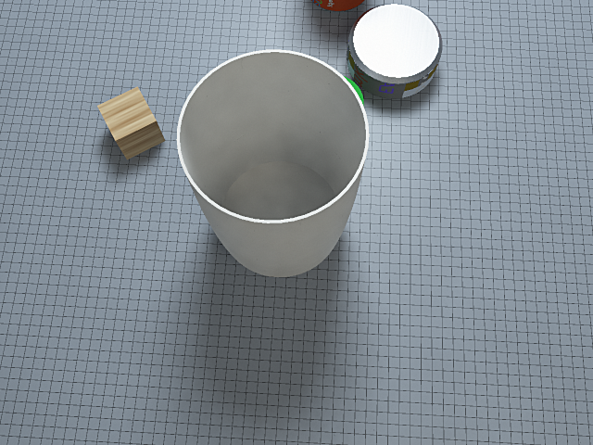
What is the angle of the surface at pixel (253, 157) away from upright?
Around 6 degrees.

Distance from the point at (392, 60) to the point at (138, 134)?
Around 233 millimeters.

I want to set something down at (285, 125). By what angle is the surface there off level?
Around 87 degrees.

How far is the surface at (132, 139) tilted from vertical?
Around 0 degrees.

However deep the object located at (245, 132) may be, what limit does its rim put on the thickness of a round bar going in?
Around 118 millimeters.

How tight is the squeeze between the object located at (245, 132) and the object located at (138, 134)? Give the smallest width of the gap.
Around 71 millimeters.

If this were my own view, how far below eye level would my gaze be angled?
Around 71 degrees.

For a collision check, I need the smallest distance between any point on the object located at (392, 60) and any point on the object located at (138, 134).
Around 183 millimeters.

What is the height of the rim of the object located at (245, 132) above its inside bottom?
Around 161 millimeters.

